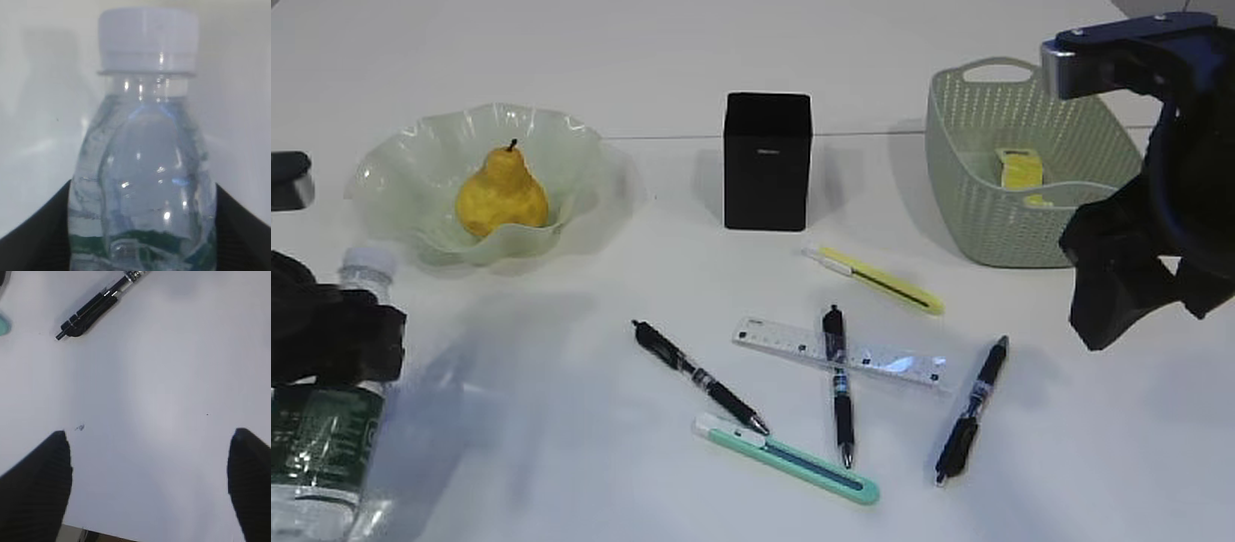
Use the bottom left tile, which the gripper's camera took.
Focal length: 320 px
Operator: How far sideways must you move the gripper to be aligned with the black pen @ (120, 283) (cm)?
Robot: left: 1.9 cm
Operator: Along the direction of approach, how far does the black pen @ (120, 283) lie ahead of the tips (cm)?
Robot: about 15.9 cm
